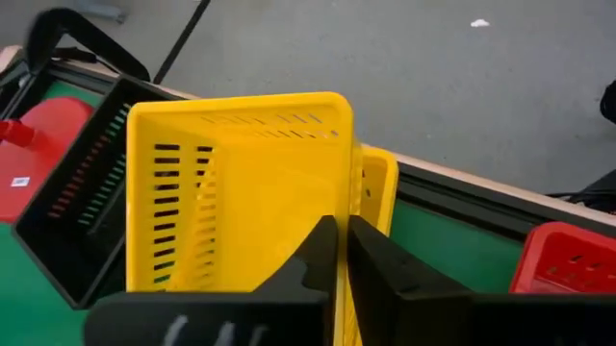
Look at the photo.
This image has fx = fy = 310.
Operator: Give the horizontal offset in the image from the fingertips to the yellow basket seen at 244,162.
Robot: Left by 1.7 inches
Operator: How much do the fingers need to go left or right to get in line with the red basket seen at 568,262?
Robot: Right by 4.1 inches
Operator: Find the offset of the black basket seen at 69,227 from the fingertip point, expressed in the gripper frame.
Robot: Left by 8.3 inches, then down by 3.0 inches, then forward by 5.2 inches
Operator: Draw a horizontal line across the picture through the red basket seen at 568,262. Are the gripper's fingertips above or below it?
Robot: Above
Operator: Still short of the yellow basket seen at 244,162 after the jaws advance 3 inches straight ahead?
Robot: Nope
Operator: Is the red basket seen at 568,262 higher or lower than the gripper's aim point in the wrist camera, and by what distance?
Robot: Down by 1.1 inches
